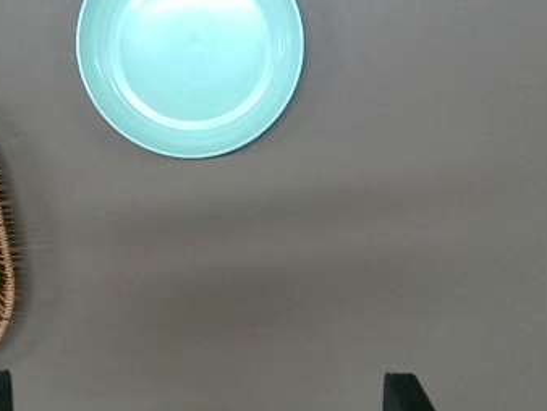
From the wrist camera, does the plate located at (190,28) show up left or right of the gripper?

Left for the plate located at (190,28).

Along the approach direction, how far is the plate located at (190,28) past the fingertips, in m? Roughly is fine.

About 0.41m along the axis.

